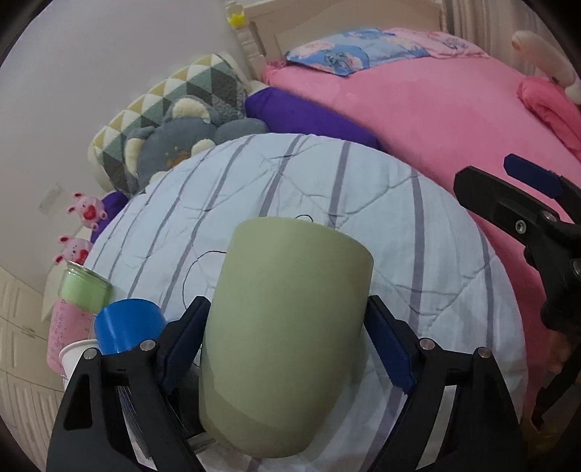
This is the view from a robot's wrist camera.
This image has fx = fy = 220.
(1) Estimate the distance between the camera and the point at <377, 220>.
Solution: 15.5 centimetres
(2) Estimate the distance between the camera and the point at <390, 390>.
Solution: 9.6 centimetres
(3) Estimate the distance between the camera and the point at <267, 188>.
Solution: 20.4 centimetres
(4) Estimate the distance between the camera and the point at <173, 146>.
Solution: 62.7 centimetres
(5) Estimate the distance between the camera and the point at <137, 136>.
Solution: 60.4 centimetres
